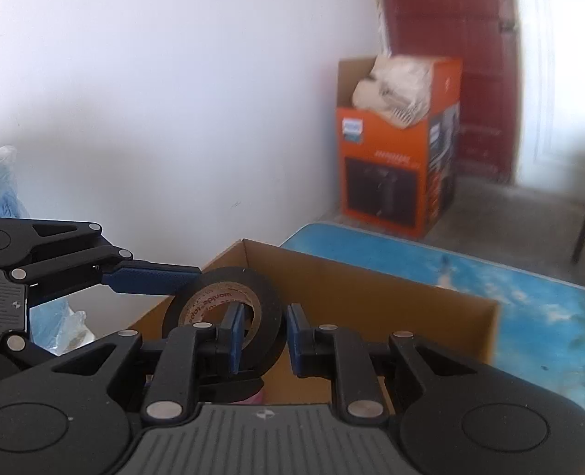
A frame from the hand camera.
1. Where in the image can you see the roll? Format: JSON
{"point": [268, 296]}
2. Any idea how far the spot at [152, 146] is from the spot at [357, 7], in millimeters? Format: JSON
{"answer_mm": 1342}
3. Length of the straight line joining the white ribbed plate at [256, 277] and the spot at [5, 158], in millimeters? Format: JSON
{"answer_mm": null}
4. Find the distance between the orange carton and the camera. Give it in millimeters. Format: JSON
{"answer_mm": 1335}
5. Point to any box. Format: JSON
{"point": [360, 282]}
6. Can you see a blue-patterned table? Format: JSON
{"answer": true}
